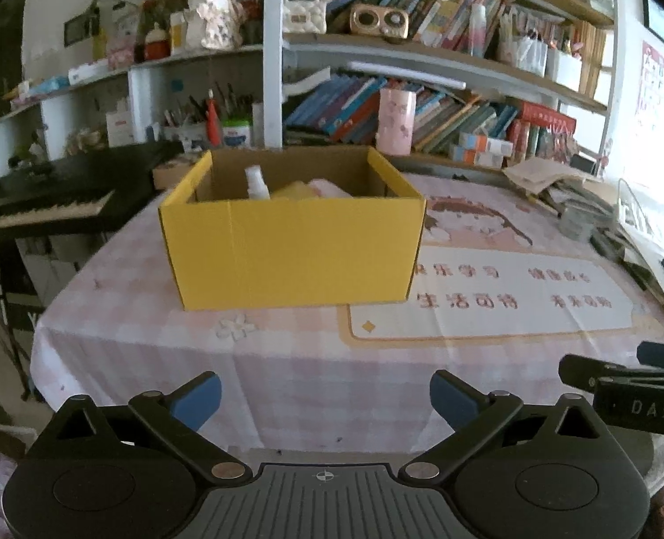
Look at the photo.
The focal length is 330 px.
Seen from the camera, the point at (552, 133) lies at a depth of 72.2 cm.
As for the yellow box at pixel (290, 250) and the point at (198, 158), the farther away is the point at (198, 158).
Straight-line distance, the printed cloth at pixel (480, 294) to the yellow box at pixel (290, 250): 23.4 cm.
The printed cloth at pixel (480, 294) lies at roughly 37.0 cm from the camera.
Relative to the camera, the point at (458, 26) sits at a depth of 63.1 cm.
The picture puts the point at (277, 357) at a depth of 27.9 cm.
In the real scene, the point at (458, 26) and the point at (335, 201) are separated by 74.9 cm, point to point.
From the viewpoint of this photo, the point at (332, 54) is 83.0 cm away.
